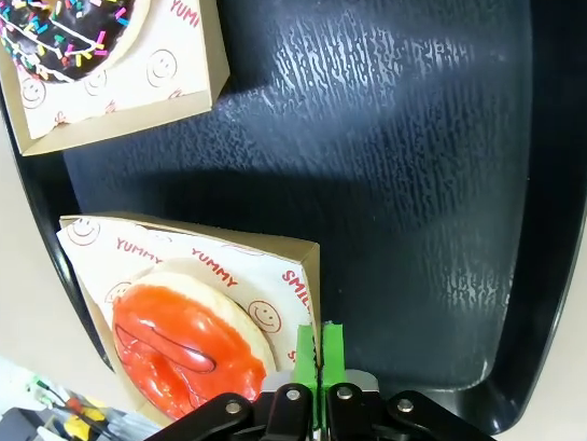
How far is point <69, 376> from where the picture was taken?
About 0.370 metres
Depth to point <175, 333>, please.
About 0.153 metres
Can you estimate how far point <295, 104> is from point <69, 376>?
About 0.402 metres
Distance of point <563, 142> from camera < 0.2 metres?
Yes
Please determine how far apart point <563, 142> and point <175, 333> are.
About 0.170 metres
